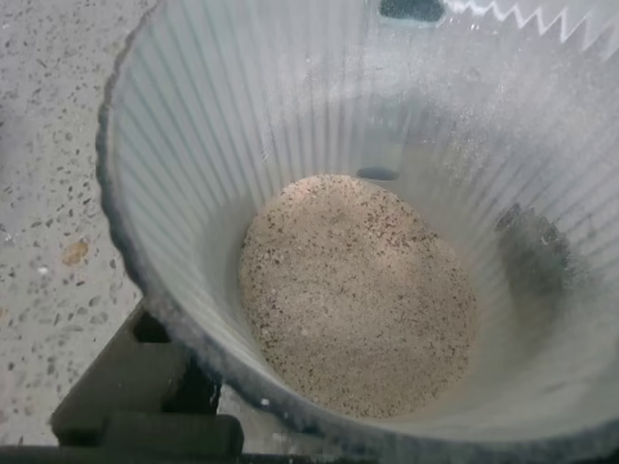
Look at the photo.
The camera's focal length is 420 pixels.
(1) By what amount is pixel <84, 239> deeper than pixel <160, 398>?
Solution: It's 107 mm farther away.
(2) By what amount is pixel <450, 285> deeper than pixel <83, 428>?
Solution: It's 82 mm farther away.
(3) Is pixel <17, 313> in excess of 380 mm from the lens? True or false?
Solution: False
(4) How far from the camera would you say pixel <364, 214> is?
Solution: The depth is 158 mm.
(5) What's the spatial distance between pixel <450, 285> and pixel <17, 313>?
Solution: My estimate is 163 mm.
